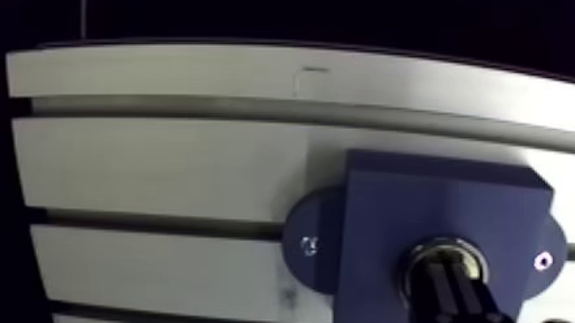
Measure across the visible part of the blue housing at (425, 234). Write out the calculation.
Real size ≈ 10.4 cm
Opposite edges: (283, 256), (552, 216)
Size in pixels = √((552 - 283)² + (256 - 216)²) = 272 px
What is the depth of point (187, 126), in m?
0.179
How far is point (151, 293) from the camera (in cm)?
21.2
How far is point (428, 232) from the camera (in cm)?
17.6
